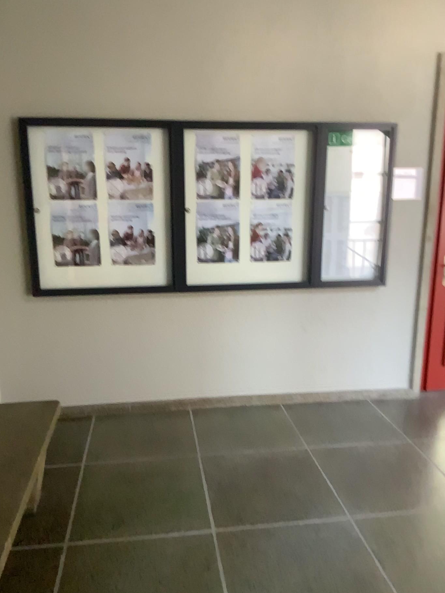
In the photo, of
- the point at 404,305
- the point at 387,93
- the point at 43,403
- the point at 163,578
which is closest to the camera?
the point at 163,578

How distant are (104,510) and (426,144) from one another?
310 cm

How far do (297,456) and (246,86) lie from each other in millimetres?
2362

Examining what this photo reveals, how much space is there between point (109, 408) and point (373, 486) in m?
1.84

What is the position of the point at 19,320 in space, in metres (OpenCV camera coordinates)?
(-1.36, 0.16, 3.47)

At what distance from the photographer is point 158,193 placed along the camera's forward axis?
11.2ft

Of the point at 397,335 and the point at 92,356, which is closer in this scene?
the point at 92,356

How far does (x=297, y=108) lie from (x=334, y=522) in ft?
8.31

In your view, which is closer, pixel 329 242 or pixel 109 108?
pixel 109 108

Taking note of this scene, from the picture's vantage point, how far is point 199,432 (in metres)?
3.39

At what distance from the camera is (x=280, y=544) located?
2.35 meters

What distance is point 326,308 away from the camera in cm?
378

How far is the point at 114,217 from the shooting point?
3.41m

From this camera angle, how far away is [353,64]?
11.3ft

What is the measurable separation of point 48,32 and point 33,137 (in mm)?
627

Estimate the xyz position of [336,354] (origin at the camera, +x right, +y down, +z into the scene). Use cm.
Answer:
(85, 43, 387)

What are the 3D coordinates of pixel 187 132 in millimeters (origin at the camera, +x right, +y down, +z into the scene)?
(-227, -1069, 3368)

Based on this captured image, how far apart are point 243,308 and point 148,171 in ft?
3.76

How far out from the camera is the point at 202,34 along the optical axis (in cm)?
326

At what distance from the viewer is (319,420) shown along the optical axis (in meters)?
3.57

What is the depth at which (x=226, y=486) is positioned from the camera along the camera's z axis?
280cm

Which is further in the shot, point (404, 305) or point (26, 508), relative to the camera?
point (404, 305)

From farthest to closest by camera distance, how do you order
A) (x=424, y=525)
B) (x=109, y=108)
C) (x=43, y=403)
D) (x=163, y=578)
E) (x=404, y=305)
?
(x=404, y=305), (x=109, y=108), (x=43, y=403), (x=424, y=525), (x=163, y=578)
